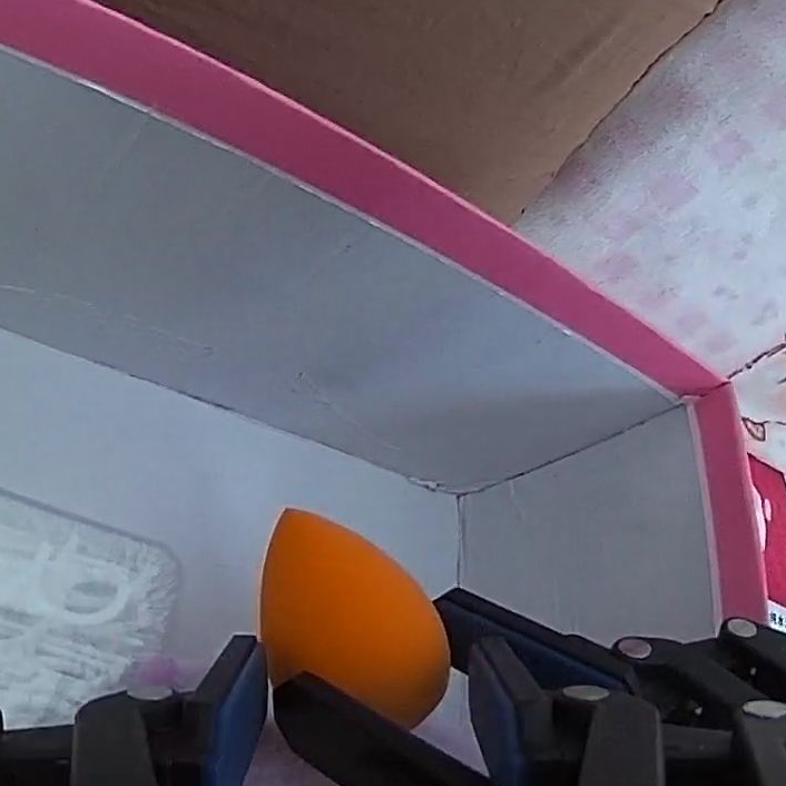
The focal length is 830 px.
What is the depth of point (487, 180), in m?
0.254
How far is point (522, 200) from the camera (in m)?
0.284
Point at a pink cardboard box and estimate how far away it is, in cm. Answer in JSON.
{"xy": [141, 296], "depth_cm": 18.8}
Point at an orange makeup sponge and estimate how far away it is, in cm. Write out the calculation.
Position in the image: (345, 618)
Edge pixels: (260, 587), (447, 649)
Apparent span = sqrt((447 - 260)^2 + (649 - 587)^2) = 197 px
Actual span: about 3.8 cm
Distance from the camera = focal length * actual span / apparent span = 830 * 3.8 / 197 = 16.0 cm
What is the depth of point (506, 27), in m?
0.199
